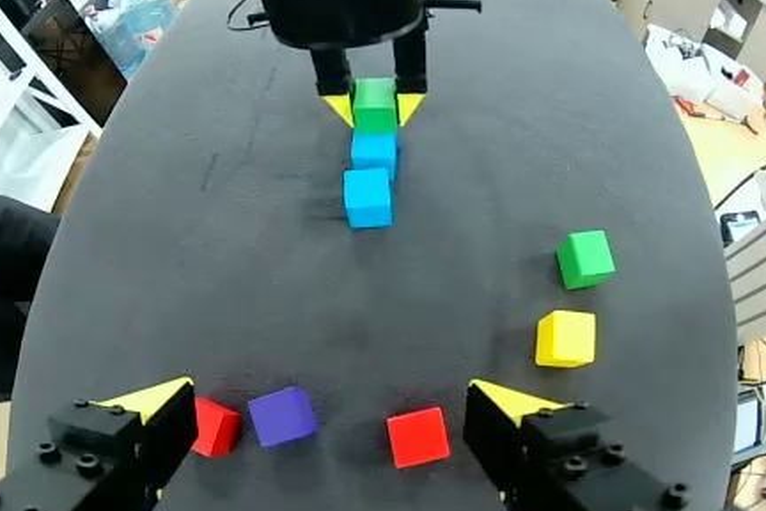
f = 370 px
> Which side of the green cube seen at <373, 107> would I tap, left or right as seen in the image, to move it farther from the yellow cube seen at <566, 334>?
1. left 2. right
2
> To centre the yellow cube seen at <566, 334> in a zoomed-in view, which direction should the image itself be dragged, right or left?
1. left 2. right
1
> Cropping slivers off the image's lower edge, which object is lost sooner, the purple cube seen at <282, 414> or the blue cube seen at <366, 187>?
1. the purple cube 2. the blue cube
1
